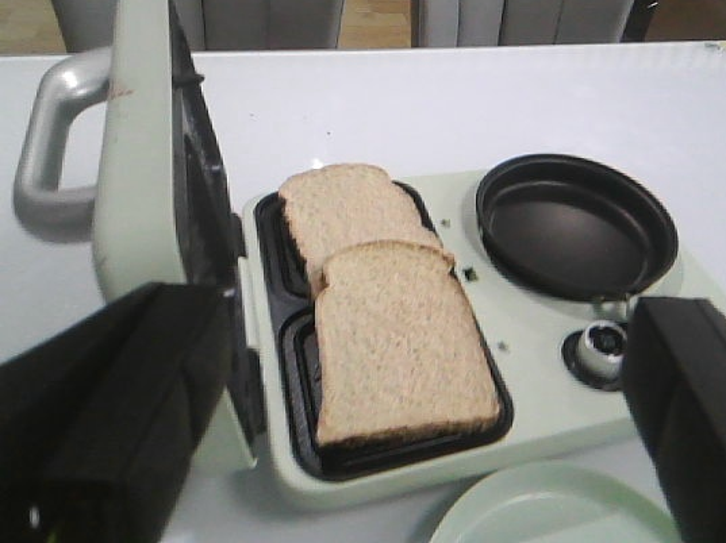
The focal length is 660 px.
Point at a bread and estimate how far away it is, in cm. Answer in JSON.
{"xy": [407, 374], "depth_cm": 40.3}
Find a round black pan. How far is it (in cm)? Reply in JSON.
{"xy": [572, 228], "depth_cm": 55.9}
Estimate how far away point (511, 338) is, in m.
0.46
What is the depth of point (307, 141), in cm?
70.6
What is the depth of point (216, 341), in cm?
9.9
